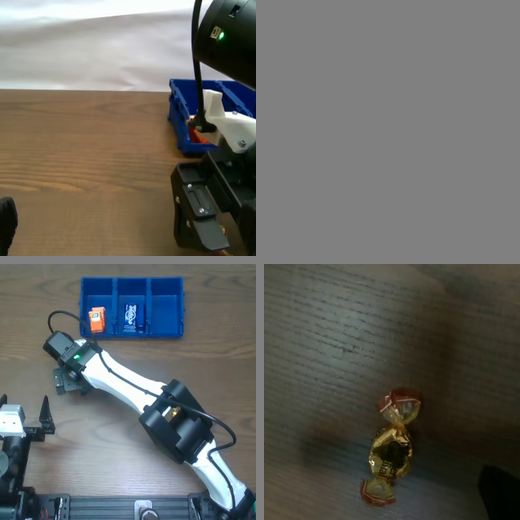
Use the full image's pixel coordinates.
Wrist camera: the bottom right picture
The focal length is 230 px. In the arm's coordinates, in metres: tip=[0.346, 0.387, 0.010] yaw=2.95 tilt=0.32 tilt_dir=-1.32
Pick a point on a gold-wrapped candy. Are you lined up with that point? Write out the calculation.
Gold-wrapped candy: pixel (391, 450)
Where the gripper would land: (376, 457)
Offset right in the picture ~ 0.007 m
Offset up in the picture ~ 0.003 m
Picture right, in the arm's axes = (cos(yaw), sin(yaw)) = (cos(2.95), sin(2.95)) = (-0.982, 0.190)
Picture up, in the arm's axes = (-sin(yaw), cos(yaw)) = (-0.190, -0.982)
Move = offset right * picture right + offset up * picture up = 0.007 * (-0.982, 0.190) + 0.003 * (-0.190, -0.982) = (-0.007, -0.002) m
Target = tip + move = (0.346, 0.387) + (-0.007, -0.002) = (0.339, 0.385) m
Distance to move = sqrt((-0.007)**2 + (-0.002)**2) = 0.007 m
Lined up (within 0.02 m)? 0.007 < 0.02, so yes
